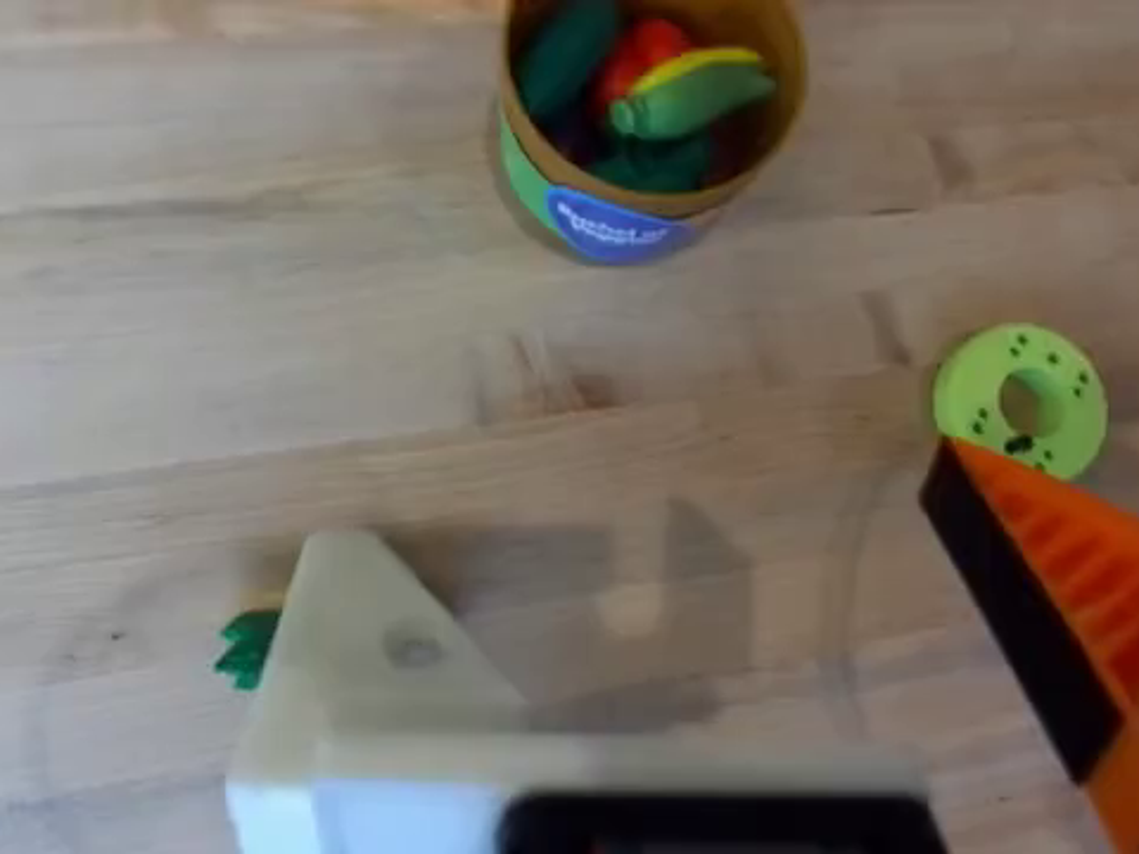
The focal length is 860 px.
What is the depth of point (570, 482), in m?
0.432
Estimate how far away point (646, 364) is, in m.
0.449
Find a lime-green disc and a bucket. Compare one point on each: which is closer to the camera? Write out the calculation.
Lime-green disc: pixel (1016, 352), depth ~ 45.5 cm
Bucket: pixel (620, 226), depth ~ 39.2 cm
Comparison: 39.2 < 45.5
Closer to the camera: bucket
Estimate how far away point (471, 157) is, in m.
0.460
